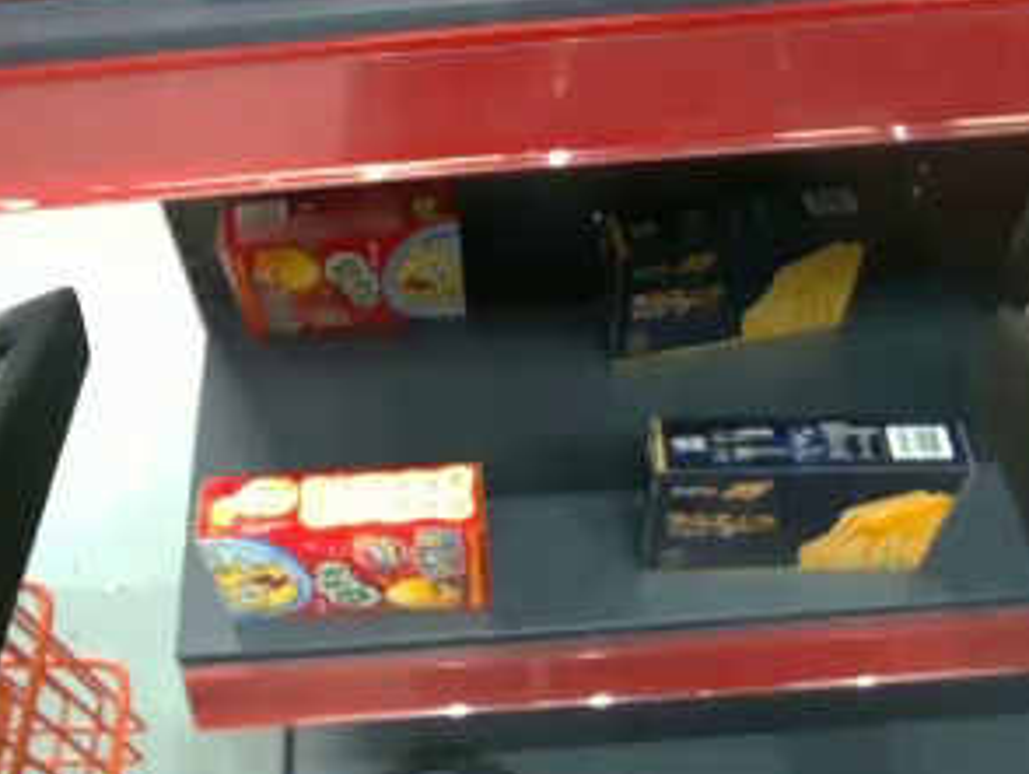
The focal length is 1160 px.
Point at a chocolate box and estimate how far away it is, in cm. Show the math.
Pixel: (813, 495)
Opposite edges: (649, 493), (957, 493)
Size in the image = 957 - 649 = 308 px
Physical size ≈ 15.7 cm
Distance from the camera = focal length · physical size / size in the image = 1160 · 15.7 / 308 = 59.1 cm
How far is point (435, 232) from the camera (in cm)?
65.8
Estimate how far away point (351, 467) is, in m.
0.672
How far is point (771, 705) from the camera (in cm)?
92.2
